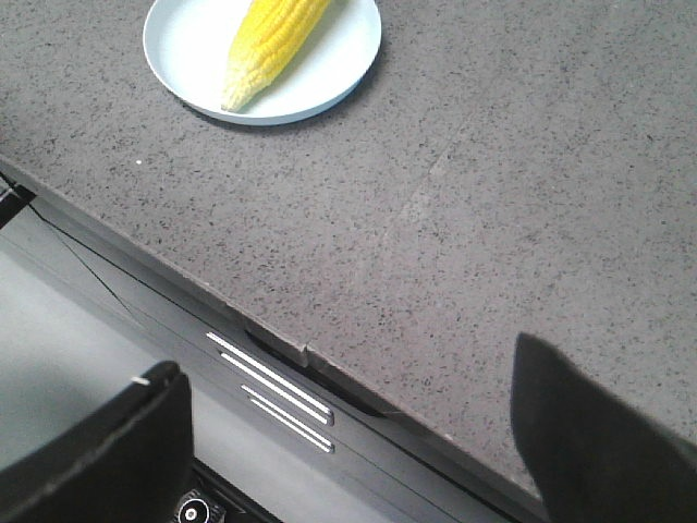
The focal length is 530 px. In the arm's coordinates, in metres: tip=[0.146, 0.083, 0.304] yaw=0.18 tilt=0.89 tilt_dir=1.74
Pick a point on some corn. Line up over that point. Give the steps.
Corn: pixel (274, 29)
Where the gripper would land: (353, 496)
Offset right in the image ≈ -0.051 m
Offset up in the image ≈ 0.303 m
Image right, in the arm's axes = (cos(yaw), sin(yaw)) = (cos(0.18), sin(0.18)) = (0.984, 0.179)
Image up, in the arm's axes = (-sin(yaw), cos(yaw)) = (-0.179, 0.984)
Move = offset right × image right + offset up × image up = -0.051 × (0.984, 0.179) + 0.303 × (-0.179, 0.984) = (-0.104, 0.289) m
New position = tip + move = (0.146, 0.083) + (-0.104, 0.289) = (0.042, 0.372) m
Distance to move = √((-0.104)² + 0.289²) = 0.307 m
Lined up before the move (within 0.02 m)? 0.307 ≥ 0.02, so no
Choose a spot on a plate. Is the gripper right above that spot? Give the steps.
Plate: pixel (187, 33)
Where the gripper would land: (353, 496)
Offset right in the image ≈ -0.127 m
Offset up in the image ≈ 0.341 m
Image right, in the arm's axes = (cos(yaw), sin(yaw)) = (cos(0.18), sin(0.18)) = (0.984, 0.179)
Image up, in the arm's axes = (-sin(yaw), cos(yaw)) = (-0.179, 0.984)
Move = offset right × image right + offset up × image up = -0.127 × (0.984, 0.179) + 0.341 × (-0.179, 0.984) = (-0.186, 0.313) m
New position = tip + move = (0.146, 0.083) + (-0.186, 0.313) = (-0.040, 0.396) m
Distance to move = √((-0.186)² + 0.313²) = 0.364 m
Lined up (within 0.02 m)? 0.364 ≥ 0.02, so no
